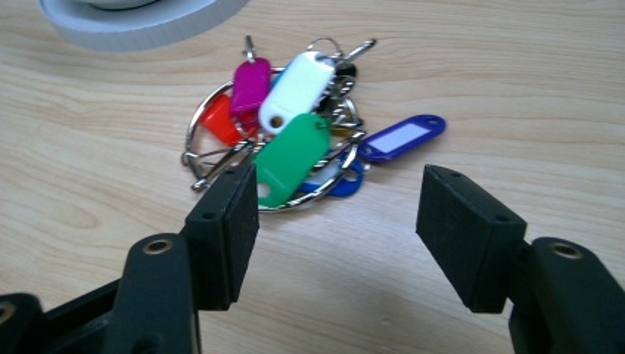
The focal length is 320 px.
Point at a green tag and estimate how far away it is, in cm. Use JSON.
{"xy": [288, 158], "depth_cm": 13.8}
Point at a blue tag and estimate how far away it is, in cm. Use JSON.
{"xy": [385, 145], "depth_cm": 14.9}
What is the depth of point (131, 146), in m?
0.172
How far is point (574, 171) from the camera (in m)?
0.148
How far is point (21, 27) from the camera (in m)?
0.240
